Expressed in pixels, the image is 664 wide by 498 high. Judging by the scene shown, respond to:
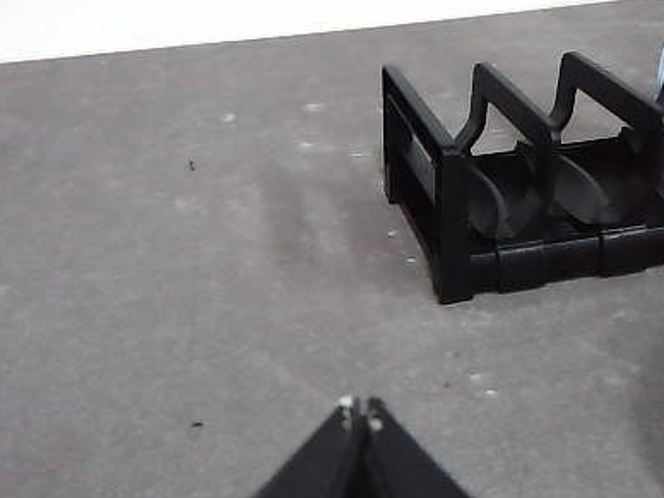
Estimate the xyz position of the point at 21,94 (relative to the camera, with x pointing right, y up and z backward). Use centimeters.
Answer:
(-25.0, 12.4, -64.2)

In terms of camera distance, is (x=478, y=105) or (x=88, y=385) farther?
(x=478, y=105)

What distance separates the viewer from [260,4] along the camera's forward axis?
74.2 centimetres

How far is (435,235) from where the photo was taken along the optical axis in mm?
355

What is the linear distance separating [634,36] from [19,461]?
607 mm

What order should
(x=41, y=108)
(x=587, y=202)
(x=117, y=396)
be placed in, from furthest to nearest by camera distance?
(x=41, y=108) > (x=587, y=202) > (x=117, y=396)

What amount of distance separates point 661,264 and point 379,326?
14.4cm

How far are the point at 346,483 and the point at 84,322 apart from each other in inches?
11.15

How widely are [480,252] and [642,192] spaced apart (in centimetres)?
8.4

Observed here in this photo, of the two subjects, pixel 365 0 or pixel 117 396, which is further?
pixel 365 0

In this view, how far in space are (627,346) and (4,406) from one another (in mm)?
256

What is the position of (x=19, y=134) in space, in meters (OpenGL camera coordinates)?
(-0.223, 0.082, -0.570)

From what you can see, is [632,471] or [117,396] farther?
[117,396]

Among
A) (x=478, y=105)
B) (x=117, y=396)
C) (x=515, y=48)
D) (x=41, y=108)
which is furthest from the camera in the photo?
(x=515, y=48)

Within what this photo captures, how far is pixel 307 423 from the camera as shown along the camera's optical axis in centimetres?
29.6

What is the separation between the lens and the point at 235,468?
11.00 inches

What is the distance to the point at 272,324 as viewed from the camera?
352 mm

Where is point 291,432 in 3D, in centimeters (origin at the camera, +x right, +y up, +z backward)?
(-1.5, -6.9, -29.3)

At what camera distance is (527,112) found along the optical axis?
364mm

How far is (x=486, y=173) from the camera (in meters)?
0.43

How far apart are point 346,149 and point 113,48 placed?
0.33 meters

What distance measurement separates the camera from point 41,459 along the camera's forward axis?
290 millimetres

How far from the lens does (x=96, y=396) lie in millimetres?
318
